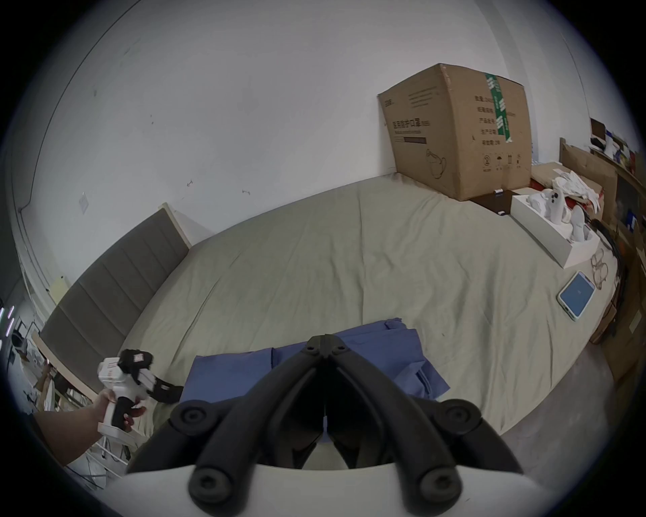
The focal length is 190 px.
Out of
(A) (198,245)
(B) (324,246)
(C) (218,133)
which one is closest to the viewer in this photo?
(B) (324,246)

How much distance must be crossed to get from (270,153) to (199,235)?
2.521ft

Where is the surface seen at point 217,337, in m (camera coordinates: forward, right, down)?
(0.385, -0.251, 0.188)

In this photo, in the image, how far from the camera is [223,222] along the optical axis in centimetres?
115.7

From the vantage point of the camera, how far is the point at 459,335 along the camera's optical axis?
237 mm

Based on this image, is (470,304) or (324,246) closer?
(470,304)

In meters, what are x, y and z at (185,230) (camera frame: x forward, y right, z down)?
(1.147, -0.999, -0.203)

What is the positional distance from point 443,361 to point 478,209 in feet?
1.770

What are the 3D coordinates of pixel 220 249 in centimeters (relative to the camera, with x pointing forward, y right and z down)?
(86.6, -51.0, -4.6)

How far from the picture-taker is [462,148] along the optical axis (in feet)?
1.504

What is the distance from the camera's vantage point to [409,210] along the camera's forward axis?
1.953 feet

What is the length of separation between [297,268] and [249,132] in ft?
2.915

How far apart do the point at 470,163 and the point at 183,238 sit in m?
1.654

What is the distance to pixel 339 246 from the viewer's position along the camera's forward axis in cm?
53.8

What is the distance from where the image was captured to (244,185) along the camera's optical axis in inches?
40.99

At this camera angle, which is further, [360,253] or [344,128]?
[344,128]

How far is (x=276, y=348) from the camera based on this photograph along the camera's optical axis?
0.324 meters

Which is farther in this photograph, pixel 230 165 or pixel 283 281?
pixel 230 165

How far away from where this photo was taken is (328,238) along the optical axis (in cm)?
59.7

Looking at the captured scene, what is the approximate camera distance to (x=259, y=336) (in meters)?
0.361

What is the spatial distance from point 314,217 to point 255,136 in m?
0.628

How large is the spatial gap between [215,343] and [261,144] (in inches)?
39.73

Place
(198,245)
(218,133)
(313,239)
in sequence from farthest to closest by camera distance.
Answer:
(198,245), (218,133), (313,239)
